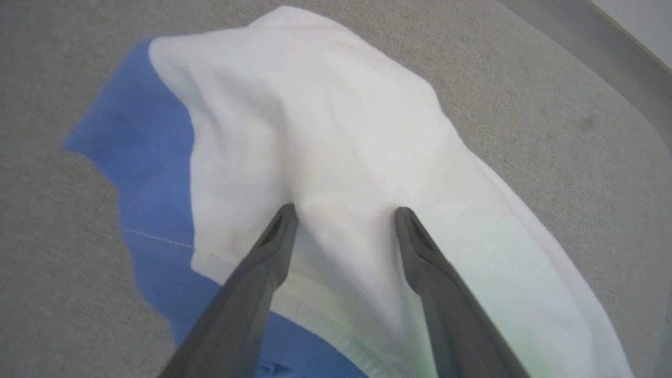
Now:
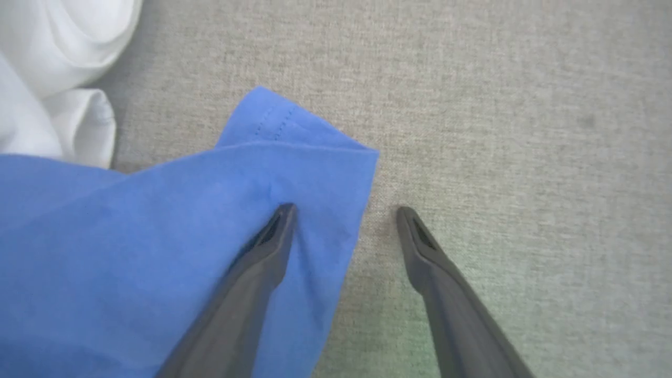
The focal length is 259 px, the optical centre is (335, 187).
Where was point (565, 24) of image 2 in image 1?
[504, 132]
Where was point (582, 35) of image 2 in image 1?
[510, 141]
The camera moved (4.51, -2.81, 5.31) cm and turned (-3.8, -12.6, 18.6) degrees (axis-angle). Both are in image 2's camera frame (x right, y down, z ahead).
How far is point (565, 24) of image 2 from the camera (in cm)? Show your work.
In image 1: (504, 132)
Lens distortion: too large to triangulate
Depth ~ 10.3 cm
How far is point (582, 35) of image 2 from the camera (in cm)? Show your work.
In image 1: (510, 141)
Lens distortion: too large to triangulate
Depth ~ 10.2 cm
